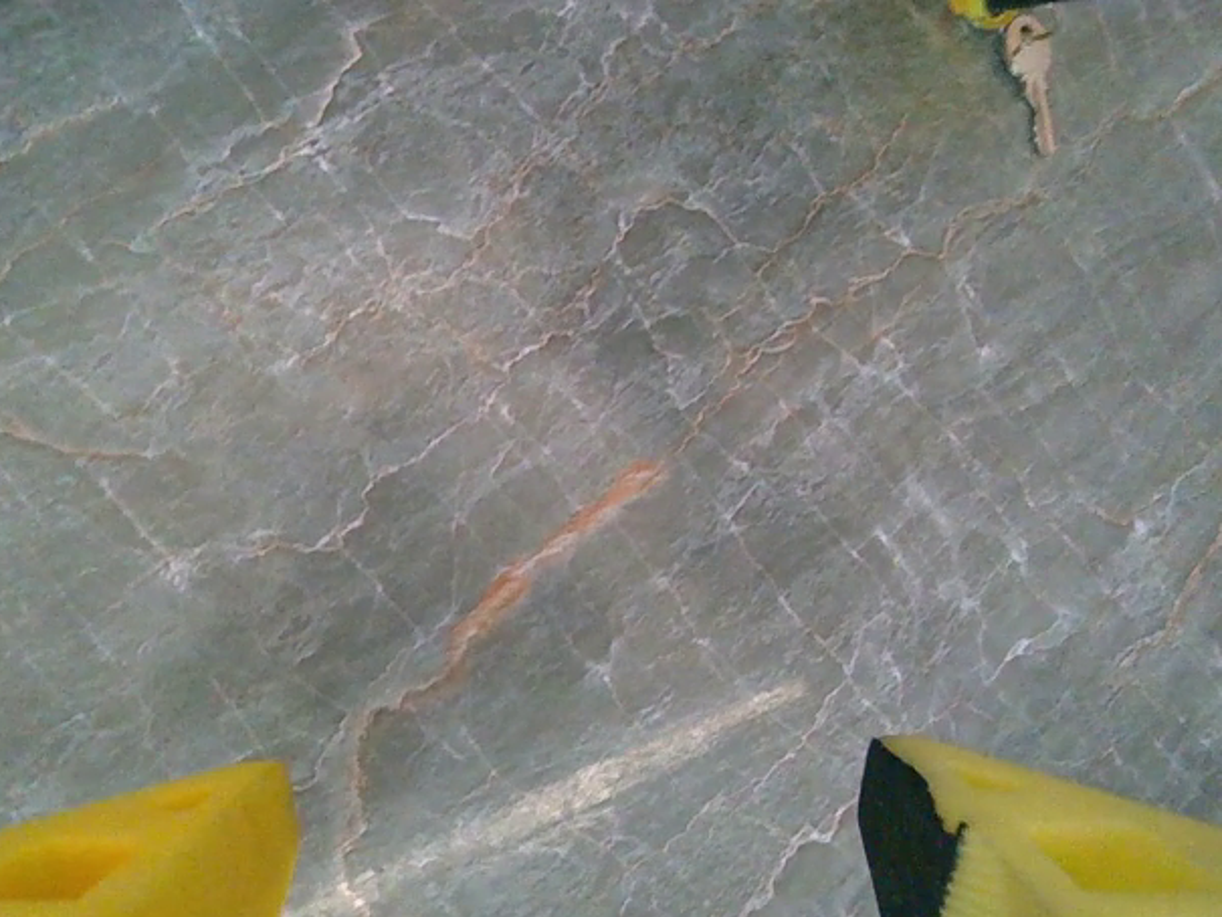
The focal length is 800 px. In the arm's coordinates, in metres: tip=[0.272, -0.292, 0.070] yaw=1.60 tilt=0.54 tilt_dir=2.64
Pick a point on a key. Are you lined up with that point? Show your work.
Key: pixel (1027, 45)
Spot straight below the gripper: (489, 676)
Offset right in the picture ≈ 0.124 m
Offset up in the picture ≈ 0.134 m
Picture right, in the arm's axes = (cos(yaw), sin(yaw)) = (cos(1.60), sin(1.60)) = (-0.029, 1.000)
Picture up, in the arm's axes = (-sin(yaw), cos(yaw)) = (-1.000, -0.029)
Move = offset right · picture right + offset up · picture up = 0.124 · (-0.029, 1.000) + 0.134 · (-1.000, -0.029) = (-0.138, 0.120) m
Goal = tip + move = (0.272, -0.292) + (-0.138, 0.120) = (0.134, -0.172) m
Length of the move = √((-0.138)² + 0.120²) = 0.183 m
Lined up (within 0.02 m)? 0.183 ≥ 0.02, so no
